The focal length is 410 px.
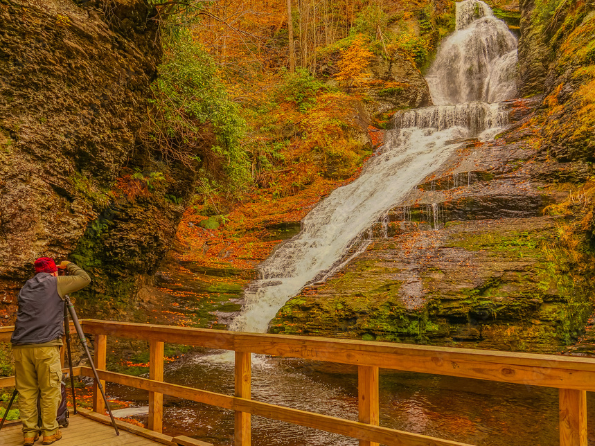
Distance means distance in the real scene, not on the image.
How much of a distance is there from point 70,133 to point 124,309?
173 inches

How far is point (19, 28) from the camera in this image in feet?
22.4

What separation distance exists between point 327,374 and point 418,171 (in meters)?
10.3

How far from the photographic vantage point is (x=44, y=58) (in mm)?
7201

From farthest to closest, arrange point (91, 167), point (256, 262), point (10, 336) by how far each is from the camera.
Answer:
point (256, 262)
point (91, 167)
point (10, 336)

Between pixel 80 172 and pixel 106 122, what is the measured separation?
116 centimetres

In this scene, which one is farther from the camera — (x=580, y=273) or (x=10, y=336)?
(x=580, y=273)

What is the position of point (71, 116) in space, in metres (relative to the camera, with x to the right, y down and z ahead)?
(-4.30, -2.04, 7.68)

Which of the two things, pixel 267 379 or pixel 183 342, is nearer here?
pixel 183 342

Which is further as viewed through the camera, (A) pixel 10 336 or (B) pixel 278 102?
(B) pixel 278 102

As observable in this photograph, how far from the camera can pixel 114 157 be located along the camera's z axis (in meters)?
8.60

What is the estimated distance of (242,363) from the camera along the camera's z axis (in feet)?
10.8

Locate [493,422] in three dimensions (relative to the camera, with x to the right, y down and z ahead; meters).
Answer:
(2.98, 3.05, 6.44)

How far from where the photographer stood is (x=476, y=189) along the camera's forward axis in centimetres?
1391

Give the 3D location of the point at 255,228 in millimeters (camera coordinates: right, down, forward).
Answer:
(-1785, 253, 17544)

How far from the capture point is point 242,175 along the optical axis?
12587 mm

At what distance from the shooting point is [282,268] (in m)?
14.2

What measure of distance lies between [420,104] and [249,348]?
75.8 ft

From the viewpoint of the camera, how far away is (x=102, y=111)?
325 inches

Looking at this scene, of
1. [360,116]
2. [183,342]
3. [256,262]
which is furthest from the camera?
[360,116]

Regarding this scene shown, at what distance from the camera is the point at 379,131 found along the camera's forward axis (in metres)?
22.0

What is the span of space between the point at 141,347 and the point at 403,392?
6.07 meters

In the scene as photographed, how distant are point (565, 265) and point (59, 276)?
35.5 feet
